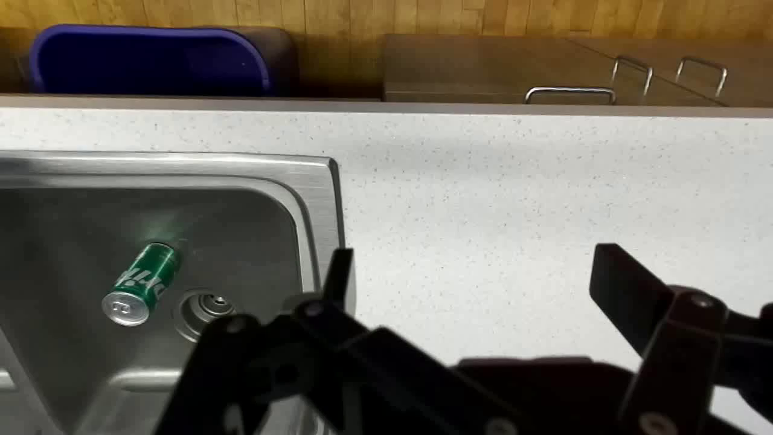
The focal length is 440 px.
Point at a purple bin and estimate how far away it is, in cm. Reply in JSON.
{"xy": [89, 59], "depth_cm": 78.7}
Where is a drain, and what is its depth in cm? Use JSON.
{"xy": [202, 307], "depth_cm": 71.6}
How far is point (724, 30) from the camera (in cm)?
117.9
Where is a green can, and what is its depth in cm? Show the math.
Pixel: (130, 302)
Edges: (115, 322), (170, 247)
Apparent span = sqrt((170 - 115)^2 + (322 - 247)^2) = 93 px
Physical span: about 11.5 cm
Depth = focal length * physical span / apparent span = 440 * 11.5 / 93 = 54.4 cm
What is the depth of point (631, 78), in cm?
68.8
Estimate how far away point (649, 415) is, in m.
0.070
